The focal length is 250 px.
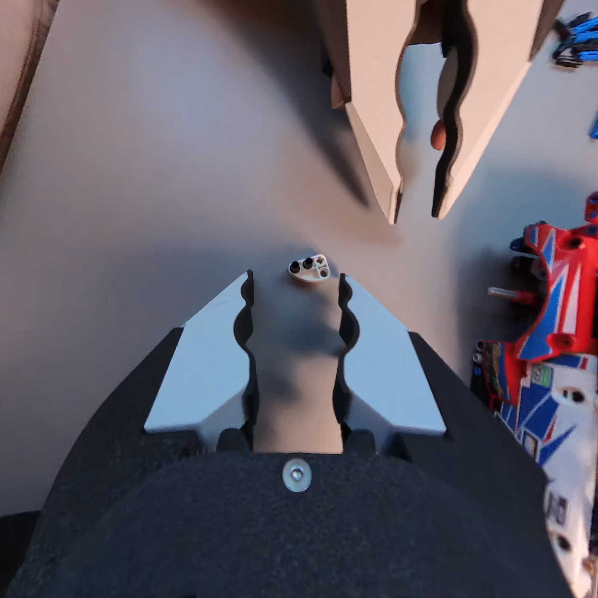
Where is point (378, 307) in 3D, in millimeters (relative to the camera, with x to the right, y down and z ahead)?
(33, 3, 105)

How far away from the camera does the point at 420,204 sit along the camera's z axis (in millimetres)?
165

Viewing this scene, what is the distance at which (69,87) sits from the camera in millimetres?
153

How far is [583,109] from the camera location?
0.177 meters

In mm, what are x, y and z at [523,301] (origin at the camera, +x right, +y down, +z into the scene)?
(131, 2, 147)

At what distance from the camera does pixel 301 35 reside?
16.6cm

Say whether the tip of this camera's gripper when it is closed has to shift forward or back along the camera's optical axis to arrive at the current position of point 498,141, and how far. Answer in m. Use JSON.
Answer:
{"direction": "forward", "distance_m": 0.018}

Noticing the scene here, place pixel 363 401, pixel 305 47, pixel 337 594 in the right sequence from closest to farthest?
1. pixel 337 594
2. pixel 363 401
3. pixel 305 47

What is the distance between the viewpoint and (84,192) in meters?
0.151

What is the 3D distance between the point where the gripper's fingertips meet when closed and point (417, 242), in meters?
0.081

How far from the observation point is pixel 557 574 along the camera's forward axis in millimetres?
41

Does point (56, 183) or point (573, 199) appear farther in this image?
point (573, 199)

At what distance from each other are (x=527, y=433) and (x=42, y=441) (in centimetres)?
26.2

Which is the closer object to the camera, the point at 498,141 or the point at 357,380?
the point at 357,380

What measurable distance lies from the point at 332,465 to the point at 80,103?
9.12 inches

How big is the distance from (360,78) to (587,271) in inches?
5.37

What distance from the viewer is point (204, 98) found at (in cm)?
15.9

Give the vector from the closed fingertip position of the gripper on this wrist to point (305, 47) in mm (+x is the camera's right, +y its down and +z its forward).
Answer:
(4, -152, 13)

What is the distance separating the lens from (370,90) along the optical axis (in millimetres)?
107

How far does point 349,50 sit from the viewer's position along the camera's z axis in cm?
10.1

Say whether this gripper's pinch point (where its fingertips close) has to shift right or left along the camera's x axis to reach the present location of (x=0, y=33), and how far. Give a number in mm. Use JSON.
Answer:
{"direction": "left", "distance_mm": 161}

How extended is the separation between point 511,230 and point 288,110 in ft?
0.550

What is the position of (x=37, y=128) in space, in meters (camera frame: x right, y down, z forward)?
(-0.157, -0.103, 0.151)

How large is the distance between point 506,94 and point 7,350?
10.90 inches

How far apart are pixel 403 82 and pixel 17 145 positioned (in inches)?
9.63

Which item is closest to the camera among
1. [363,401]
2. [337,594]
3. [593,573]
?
[337,594]

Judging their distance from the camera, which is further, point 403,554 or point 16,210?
point 16,210
